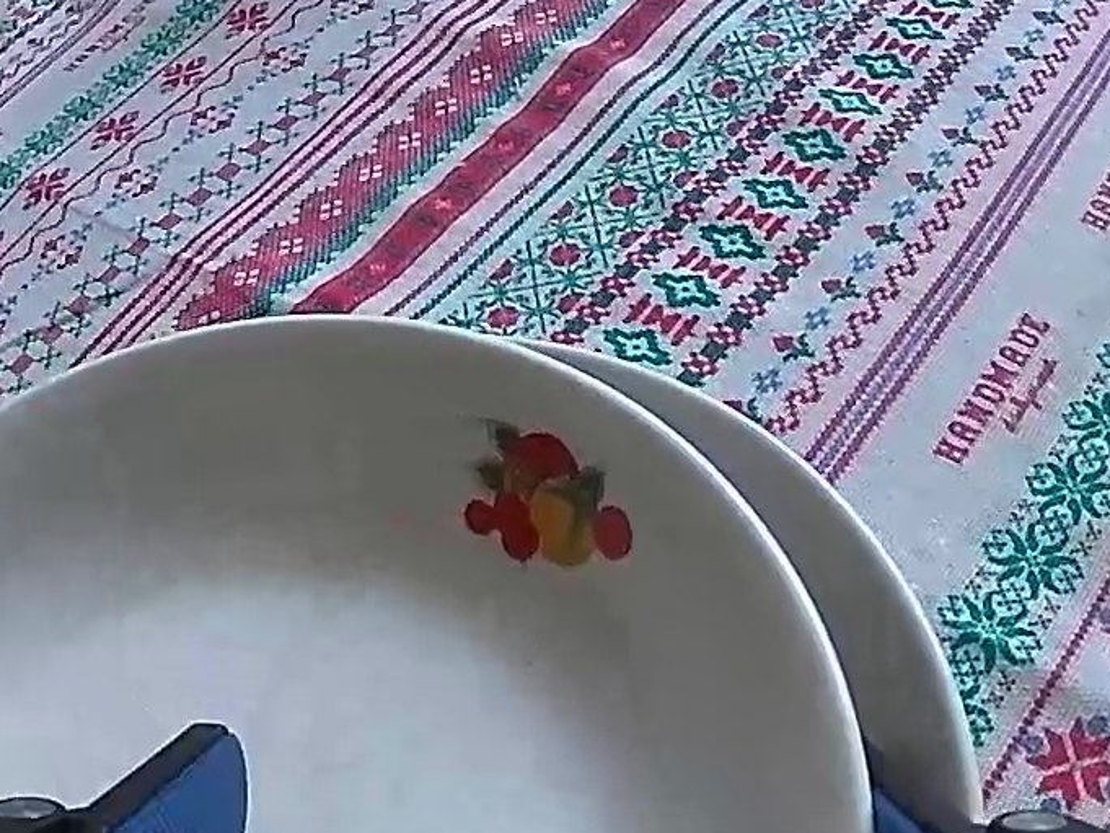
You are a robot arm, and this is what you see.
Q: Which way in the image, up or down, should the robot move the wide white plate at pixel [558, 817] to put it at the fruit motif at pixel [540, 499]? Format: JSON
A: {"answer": "up"}
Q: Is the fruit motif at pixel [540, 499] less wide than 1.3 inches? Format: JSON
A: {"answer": true}
